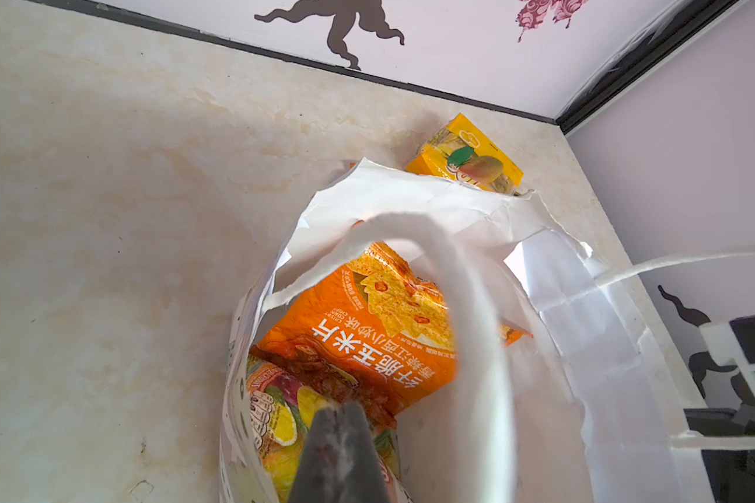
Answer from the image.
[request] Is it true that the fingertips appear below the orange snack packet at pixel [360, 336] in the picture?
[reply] Yes.
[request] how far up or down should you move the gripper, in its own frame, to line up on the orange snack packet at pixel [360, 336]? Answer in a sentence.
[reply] The up/down move of the end effector in its own frame that lines it up with the orange snack packet at pixel [360, 336] is 0.106 m down.
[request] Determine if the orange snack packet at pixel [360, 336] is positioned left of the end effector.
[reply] no
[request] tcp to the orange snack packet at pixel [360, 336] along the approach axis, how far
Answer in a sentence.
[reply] Along the gripper's pointing direction, the orange snack packet at pixel [360, 336] lies ahead of the fingertips by 0.143 m.
